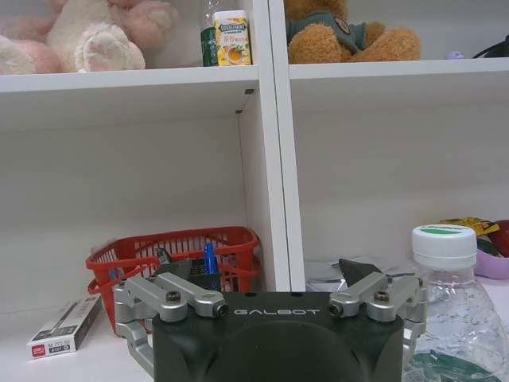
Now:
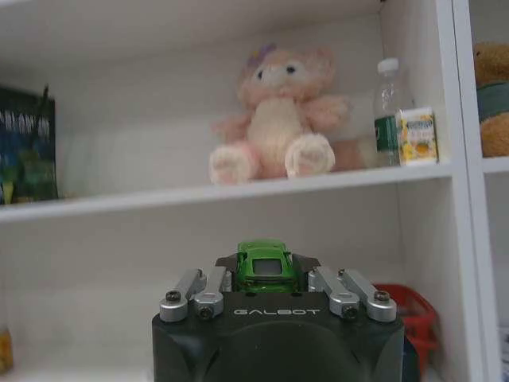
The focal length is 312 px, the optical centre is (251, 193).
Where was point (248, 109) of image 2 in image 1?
[55, 12]
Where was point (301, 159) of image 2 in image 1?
[91, 53]
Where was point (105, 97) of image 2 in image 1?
out of view
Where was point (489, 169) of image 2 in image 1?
[295, 75]
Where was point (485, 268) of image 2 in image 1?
[290, 180]
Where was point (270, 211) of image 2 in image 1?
[98, 147]
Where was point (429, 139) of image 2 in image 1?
[242, 45]
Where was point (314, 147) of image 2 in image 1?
[105, 37]
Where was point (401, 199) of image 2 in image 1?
[241, 135]
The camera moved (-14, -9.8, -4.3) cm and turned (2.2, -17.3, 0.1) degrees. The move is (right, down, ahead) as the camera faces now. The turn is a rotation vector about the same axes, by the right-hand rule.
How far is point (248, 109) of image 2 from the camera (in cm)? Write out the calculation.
Match in image 1: (55, 12)
Lens distortion: small
Corrected for the turn = (55, 12) rotated by (-2.2, 17.3, -0.1) degrees = (170, 49)
Disparity in x = 170 - 248 = -78 px
Pixels from centre = 170 - 251 = -81 px
Depth = (focal length × move right - pixels from centre × move ahead) / disparity = (312 × (-14) - (-81) × (-4.3)) / (-78) = (-4368 - 348.3) / (-78) = -4716.3 / (-78) = 60.5 cm
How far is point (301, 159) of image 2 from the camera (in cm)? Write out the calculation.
Match in image 1: (91, 53)
Lens distortion: small
Corrected for the turn = (91, 53) rotated by (-2.2, 17.3, -0.1) degrees = (198, 80)
Disparity in x = 198 - 301 = -103 px
Pixels from centre = 198 - 251 = -53 px
Depth = (focal length × move right - pixels from centre × move ahead) / disparity = (312 × (-14) - (-53) × (-4.3)) / (-103) = (-4368 - 227.9) / (-103) = -4595.9 / (-103) = 44.6 cm
